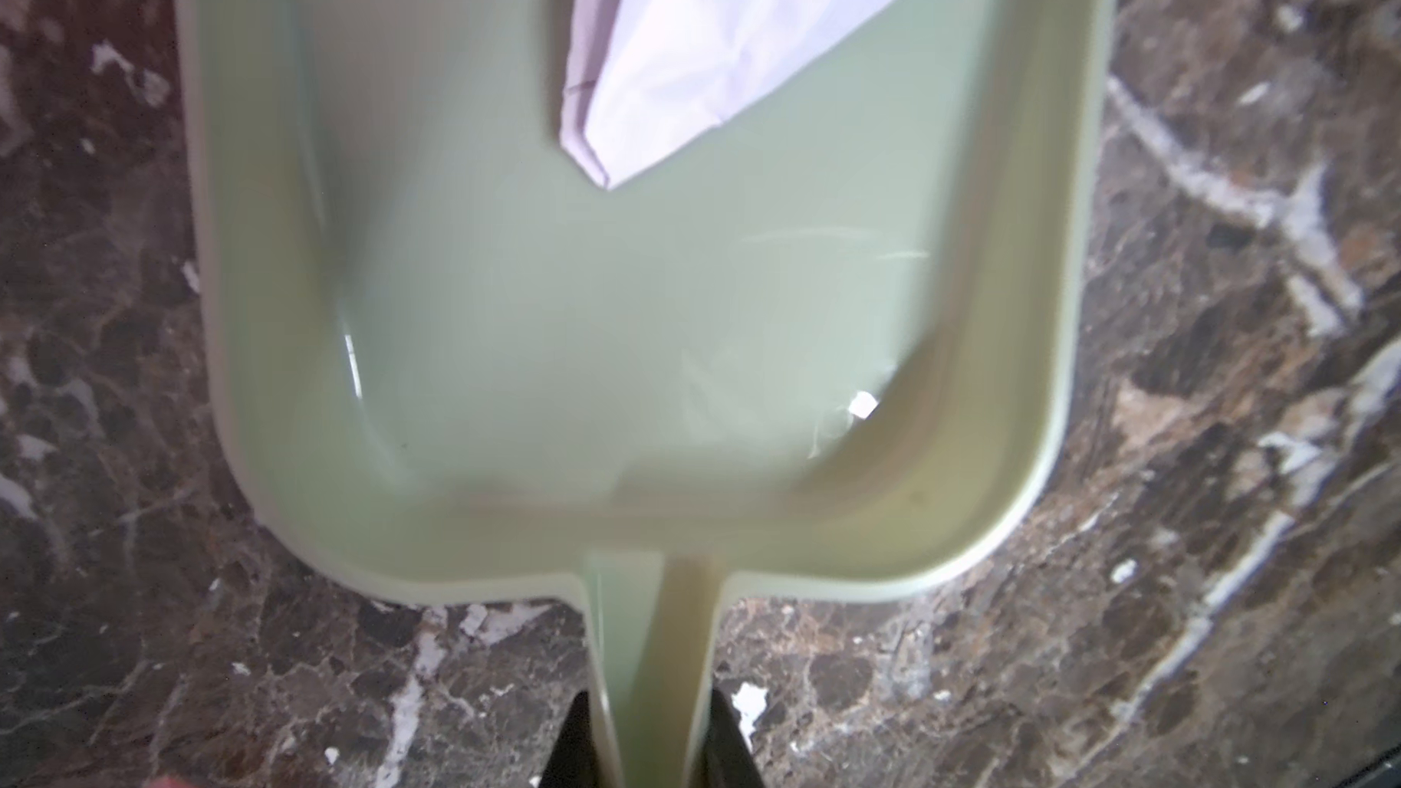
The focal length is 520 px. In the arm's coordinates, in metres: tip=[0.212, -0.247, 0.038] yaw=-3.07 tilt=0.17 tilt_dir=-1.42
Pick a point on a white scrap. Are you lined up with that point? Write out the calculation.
White scrap: pixel (686, 66)
Spot straight below the gripper: (645, 722)
Offset right in the image ≈ 0.007 m
Offset up in the image ≈ 0.104 m
Image right, in the arm's axes = (cos(yaw), sin(yaw)) = (cos(-3.07), sin(-3.07)) = (-0.997, -0.072)
Image up, in the arm's axes = (-sin(yaw), cos(yaw)) = (0.072, -0.997)
Move = offset right × image right + offset up × image up = 0.007 × (-0.997, -0.072) + 0.104 × (0.072, -0.997) = (0.001, -0.104) m
Goal = tip + move = (0.212, -0.247) + (0.001, -0.104) = (0.213, -0.351) m
Length of the move = √(0.001² + (-0.104)²) = 0.104 m
Lined up (within 0.02 m)? 0.104 ≥ 0.02, so no
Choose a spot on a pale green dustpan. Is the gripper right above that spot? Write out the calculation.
Pale green dustpan: pixel (488, 298)
Spot straight below the gripper: (645, 722)
Offset right in the image ≈ -0.028 m
Offset up in the image ≈ 0.069 m
Image right, in the arm's axes = (cos(yaw), sin(yaw)) = (cos(-3.07), sin(-3.07)) = (-0.997, -0.072)
Image up, in the arm's axes = (-sin(yaw), cos(yaw)) = (0.072, -0.997)
Move = offset right × image right + offset up × image up = -0.028 × (-0.997, -0.072) + 0.069 × (0.072, -0.997) = (0.033, -0.067) m
Goal = tip + move = (0.212, -0.247) + (0.033, -0.067) = (0.245, -0.314) m
Length of the move = √(0.033² + (-0.067)²) = 0.075 m
Lined up (within 0.02 m)? 0.075 ≥ 0.02, so no
